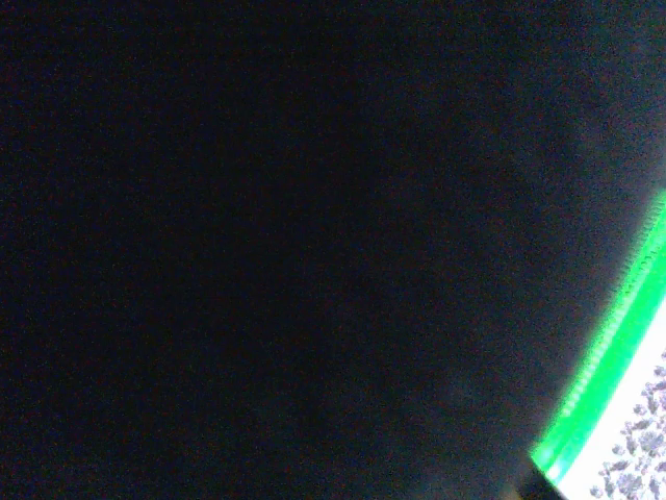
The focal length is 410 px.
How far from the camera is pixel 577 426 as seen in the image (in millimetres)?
293

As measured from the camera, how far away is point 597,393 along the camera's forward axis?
0.979ft
